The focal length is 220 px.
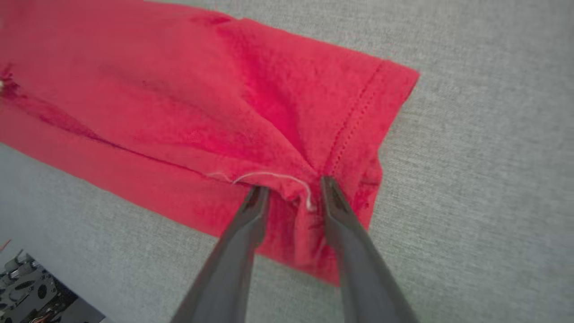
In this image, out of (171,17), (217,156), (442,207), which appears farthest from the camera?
(171,17)

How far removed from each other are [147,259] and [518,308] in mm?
196

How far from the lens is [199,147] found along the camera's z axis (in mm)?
132

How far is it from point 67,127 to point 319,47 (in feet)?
0.642

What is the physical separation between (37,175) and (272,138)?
0.206 metres

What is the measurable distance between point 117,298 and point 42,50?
21.4 cm

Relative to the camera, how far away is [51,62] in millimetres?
172

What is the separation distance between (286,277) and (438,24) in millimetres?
162

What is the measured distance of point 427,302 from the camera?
99 millimetres

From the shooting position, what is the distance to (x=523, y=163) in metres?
0.099

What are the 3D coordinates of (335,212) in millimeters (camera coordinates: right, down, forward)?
(19, 20, 86)

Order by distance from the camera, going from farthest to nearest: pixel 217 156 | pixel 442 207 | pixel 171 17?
pixel 171 17
pixel 217 156
pixel 442 207

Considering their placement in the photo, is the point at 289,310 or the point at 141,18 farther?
the point at 141,18

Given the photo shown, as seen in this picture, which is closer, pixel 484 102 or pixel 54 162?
pixel 484 102

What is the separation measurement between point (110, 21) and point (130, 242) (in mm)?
166

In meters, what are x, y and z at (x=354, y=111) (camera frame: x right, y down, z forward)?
(0.034, -0.024, 0.110)

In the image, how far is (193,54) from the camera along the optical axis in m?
0.134

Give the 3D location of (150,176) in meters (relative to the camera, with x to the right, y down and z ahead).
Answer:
(-0.087, 0.010, 0.141)

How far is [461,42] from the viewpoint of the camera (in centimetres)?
11.6

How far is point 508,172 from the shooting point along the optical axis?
0.100 m

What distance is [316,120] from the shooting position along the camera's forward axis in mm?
114

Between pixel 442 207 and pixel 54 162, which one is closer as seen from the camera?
pixel 442 207

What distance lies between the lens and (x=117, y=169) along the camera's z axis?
0.148 meters
